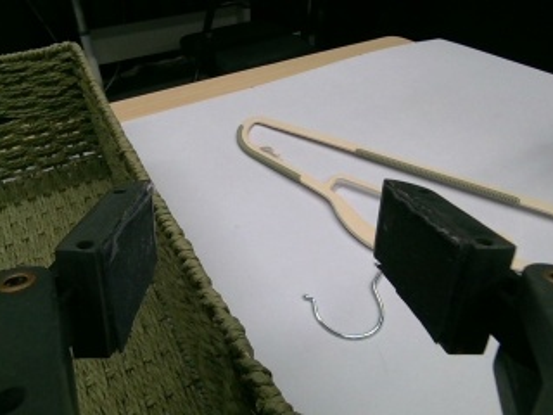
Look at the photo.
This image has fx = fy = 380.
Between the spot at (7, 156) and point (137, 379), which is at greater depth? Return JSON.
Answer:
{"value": "spot at (7, 156)"}
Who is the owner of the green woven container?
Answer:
The photo cannot show this
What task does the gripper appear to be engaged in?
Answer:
Possibly picking up a hanger
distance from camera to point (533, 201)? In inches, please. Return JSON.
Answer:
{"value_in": 14.2}
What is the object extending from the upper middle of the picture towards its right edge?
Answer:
It is a beige clothes hanger with a metal hook.
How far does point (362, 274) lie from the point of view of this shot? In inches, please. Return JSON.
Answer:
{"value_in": 11.4}
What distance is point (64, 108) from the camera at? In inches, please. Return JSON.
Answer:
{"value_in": 12.9}
